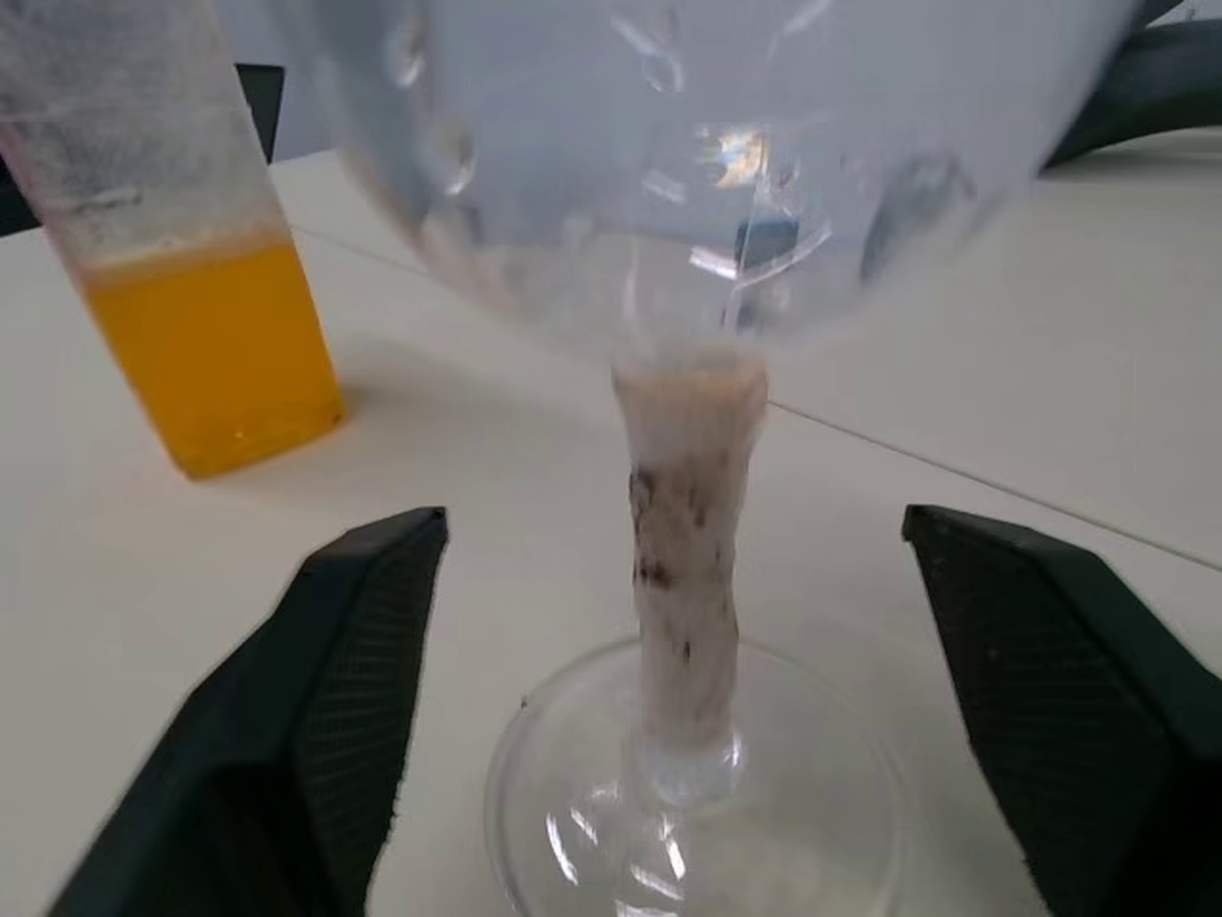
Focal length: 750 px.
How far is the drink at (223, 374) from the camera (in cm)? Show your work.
Actual span ≈ 6.5 cm
Edge pixels: (183, 252), (252, 460)
Span in the image = √((252 - 183)² + (460 - 252)²) = 219 px
Depth = focal length × actual span / span in the image = 750 × 6.5 / 219 = 22.3 cm
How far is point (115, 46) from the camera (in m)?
0.173
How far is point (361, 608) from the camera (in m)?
0.069
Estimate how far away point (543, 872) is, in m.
0.118
